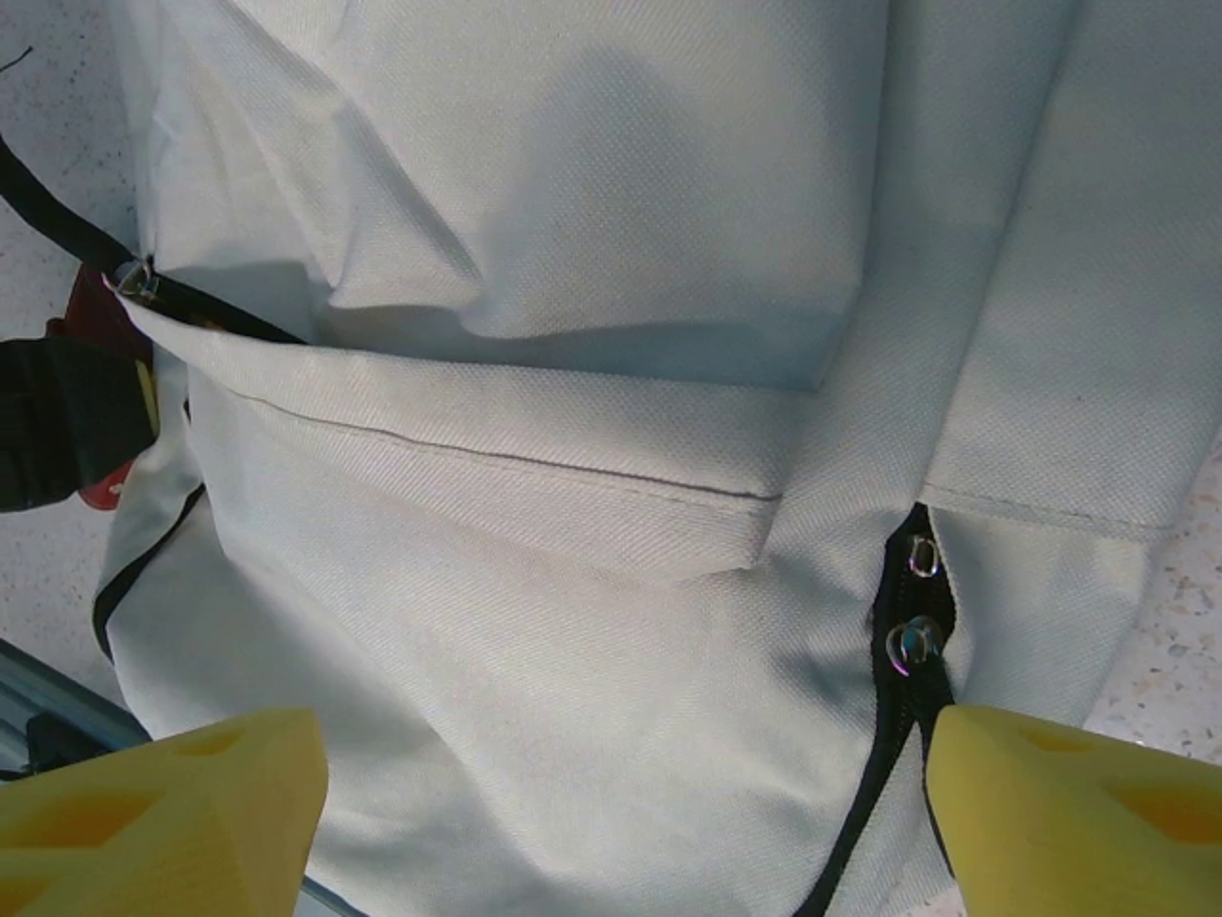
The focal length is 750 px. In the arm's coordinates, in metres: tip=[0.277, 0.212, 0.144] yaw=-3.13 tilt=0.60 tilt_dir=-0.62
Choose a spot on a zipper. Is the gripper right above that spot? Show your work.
Zipper: pixel (913, 602)
Spot straight below the gripper: (795, 590)
Offset right in the picture ≈ 0.021 m
Offset up in the picture ≈ -0.005 m
Picture right, in the arm's axes = (cos(yaw), sin(yaw)) = (cos(-3.13), sin(-3.13)) = (-1.000, -0.012)
Picture up, in the arm's axes = (-sin(yaw), cos(yaw)) = (0.012, -1.000)
Move = offset right · picture right + offset up · picture up = 0.021 · (-1.000, -0.012) + (-0.005) · (0.012, -1.000) = (-0.021, 0.005) m
Target = tip + move = (0.277, 0.212) + (-0.021, 0.005) = (0.256, 0.217) m
Distance to move = √((-0.021)² + 0.005²) = 0.022 m
Lined up (within 0.02 m)? 0.022 ≥ 0.02, so no
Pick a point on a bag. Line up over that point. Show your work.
Bag: pixel (753, 363)
Spot straight below the gripper: (795, 590)
Offset right in the picture ≈ -0.003 m
Offset up in the picture ≈ 0.047 m
Picture right, in the arm's axes = (cos(yaw), sin(yaw)) = (cos(-3.13), sin(-3.13)) = (-1.000, -0.012)
Picture up, in the arm's axes = (-sin(yaw), cos(yaw)) = (0.012, -1.000)
Move = offset right · picture right + offset up · picture up = -0.003 · (-1.000, -0.012) + 0.047 · (0.012, -1.000) = (0.004, -0.047) m
Target = tip + move = (0.277, 0.212) + (0.004, -0.047) = (0.281, 0.165) m
Distance to move = √(0.004² + (-0.047)²) = 0.047 m
Lined up before the move (within 0.02 m)? 0.047 ≥ 0.02, so no
